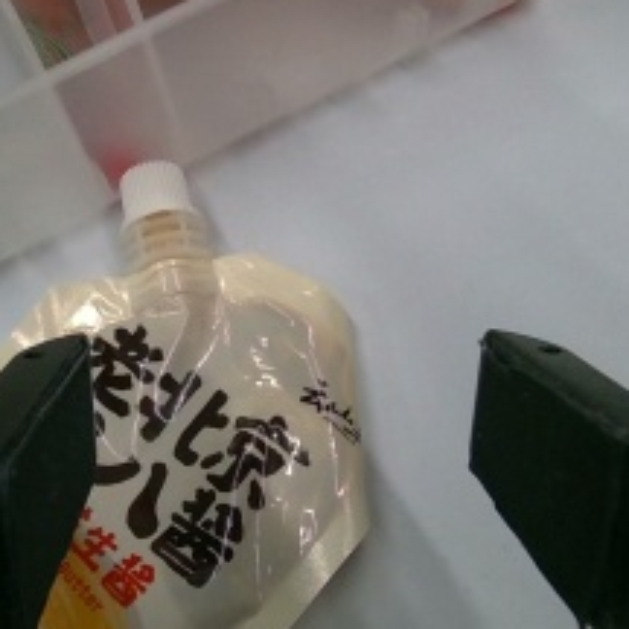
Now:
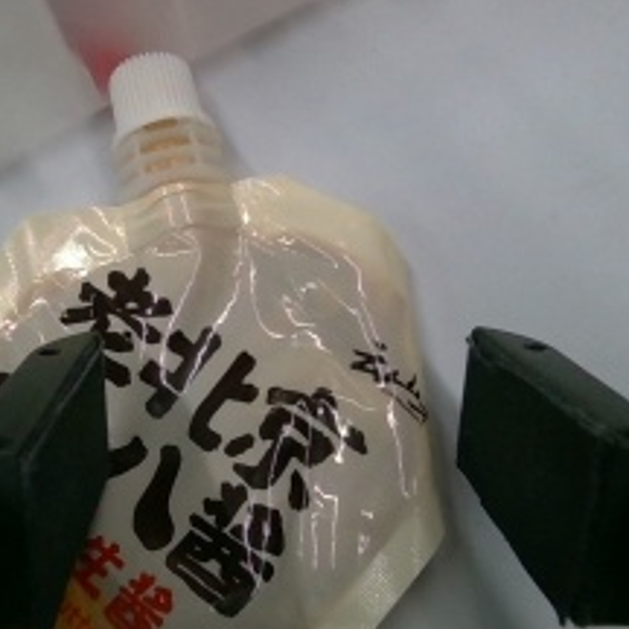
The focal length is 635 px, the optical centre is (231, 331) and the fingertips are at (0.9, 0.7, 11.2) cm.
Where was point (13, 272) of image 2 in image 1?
[40, 329]
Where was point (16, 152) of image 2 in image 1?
[46, 236]
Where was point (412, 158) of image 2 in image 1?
[359, 239]
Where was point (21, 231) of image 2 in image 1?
[48, 297]
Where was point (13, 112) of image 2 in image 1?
[44, 206]
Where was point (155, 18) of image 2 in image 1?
[157, 133]
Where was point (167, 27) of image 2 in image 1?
[166, 139]
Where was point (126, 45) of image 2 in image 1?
[134, 153]
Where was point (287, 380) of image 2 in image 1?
[251, 410]
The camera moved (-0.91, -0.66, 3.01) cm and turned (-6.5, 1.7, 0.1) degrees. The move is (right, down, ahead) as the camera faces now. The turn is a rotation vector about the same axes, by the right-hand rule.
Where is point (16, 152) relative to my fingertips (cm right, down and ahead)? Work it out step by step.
Match in image 1: (46, 236)
Lens distortion: small
Corrected for the turn = (46, 236) rotated by (6.5, -1.7, -0.1) degrees = (20, 160)
Disparity in y = 160 - 152 = 8 px, too small to triangulate
Depth ≈ 13.4 cm
Right of the camera = (x - centre x) · depth / focal length = (16 - 231) · 13.4 / 635 = -4.5 cm
Down from the camera = (y - centre y) · depth / focal length = (152 - 331) · 13.4 / 635 = -3.8 cm
From the fingertips = (right, down, depth) - fingertips = (-4.5, -3.8, 13.4) - (0.9, 0.7, 11.2) = (-5.4, -4.5, 2.2) cm
Would closing now pinch that exact spot? no
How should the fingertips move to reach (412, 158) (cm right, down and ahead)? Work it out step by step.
Match in image 1: (359, 239)
Lens distortion: small
Corrected for the turn = (359, 239) rotated by (6.5, -1.7, -0.1) degrees = (342, 164)
Disparity in x = 342 - 412 = -70 px
Pixels from centre = 342 - 231 = 111 px
Depth = (focal length · move right - pixels from centre · move ahead) / disparity = (635 · (-0.91) - 111 · 3.01) / (-70) = (-577.85 - 334.11) / (-70) = -911.96 / (-70) = 13.0 cm
Right of the camera = (x - centre x) · depth / focal length = (412 - 231) · 13.0 / 635 = 3.7 cm
Down from the camera = (y - centre y) · depth / focal length = (158 - 331) · 13.0 / 635 = -3.5 cm
From the fingertips = (right, down, depth) - fingertips = (3.7, -3.5, 13.0) - (0.9, 0.7, 11.2) = (2.8, -4.2, 1.8) cm
Would closing now pinch that exact spot? no
